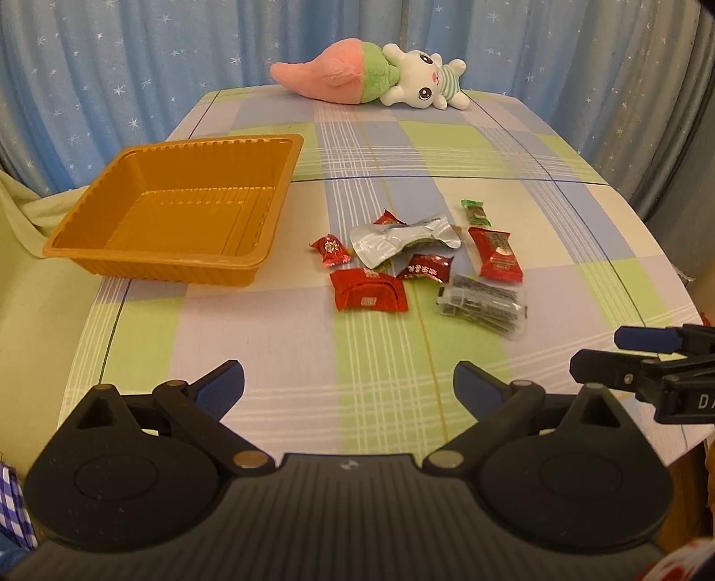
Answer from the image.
Q1. What's the depth to point (x=572, y=385) (cm)? Round it. Digits only.
A1. 25

Q2. Estimate the camera's range to point (x=252, y=19). (Unit: cm) Round it. Digits only.
A2. 57

Q3. Who is nearer to the camera, point (x=471, y=125) or point (x=95, y=368)?
A3. point (x=95, y=368)

Q4. What distance is point (x=80, y=204) from the camera at (cm)? Round it. Digits only.
A4. 29

Q5. Which of point (x=583, y=131) and point (x=208, y=27) is the camera farther from?
A5. point (x=583, y=131)

